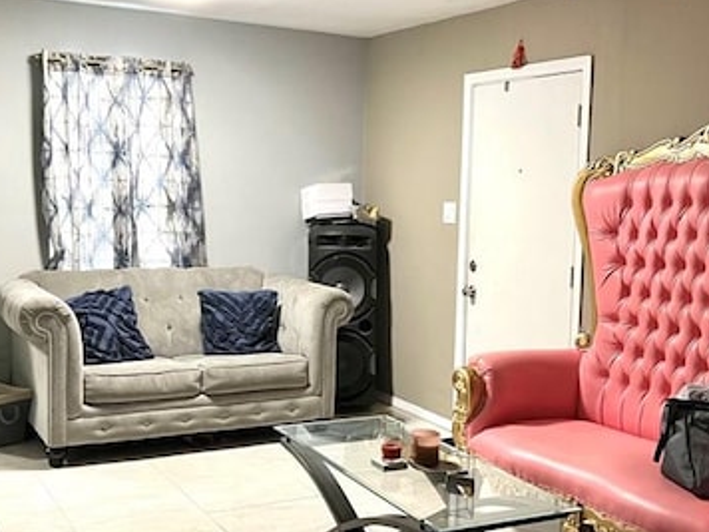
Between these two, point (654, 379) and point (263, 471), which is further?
point (263, 471)

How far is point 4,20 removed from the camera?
539cm

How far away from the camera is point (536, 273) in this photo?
4934 millimetres

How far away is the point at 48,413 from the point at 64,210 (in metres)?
1.31

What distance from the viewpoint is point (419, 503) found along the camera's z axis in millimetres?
2835

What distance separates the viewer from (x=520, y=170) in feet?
16.5

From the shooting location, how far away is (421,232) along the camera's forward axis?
5916 millimetres

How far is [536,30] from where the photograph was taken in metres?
4.90

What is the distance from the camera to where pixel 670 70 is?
410cm

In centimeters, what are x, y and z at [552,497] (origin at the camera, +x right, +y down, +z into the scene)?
(59, 69, 288)

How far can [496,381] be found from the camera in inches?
151

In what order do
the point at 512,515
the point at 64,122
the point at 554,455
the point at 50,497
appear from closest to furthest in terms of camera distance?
the point at 512,515, the point at 554,455, the point at 50,497, the point at 64,122

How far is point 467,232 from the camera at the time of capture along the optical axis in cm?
547

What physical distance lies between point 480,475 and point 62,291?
3.06m

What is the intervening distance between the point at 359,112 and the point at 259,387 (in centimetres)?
215

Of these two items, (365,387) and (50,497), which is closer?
(50,497)

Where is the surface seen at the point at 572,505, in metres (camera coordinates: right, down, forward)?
(0.64, 0.70, 2.82)

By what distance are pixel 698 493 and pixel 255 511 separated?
1.92 metres

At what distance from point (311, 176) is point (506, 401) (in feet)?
9.36

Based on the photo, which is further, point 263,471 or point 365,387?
point 365,387

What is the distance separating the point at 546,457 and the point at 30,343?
106 inches

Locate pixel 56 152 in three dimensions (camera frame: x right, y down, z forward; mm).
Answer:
(-1654, -629, 5502)

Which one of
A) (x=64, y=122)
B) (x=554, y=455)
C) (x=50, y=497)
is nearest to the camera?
(x=554, y=455)
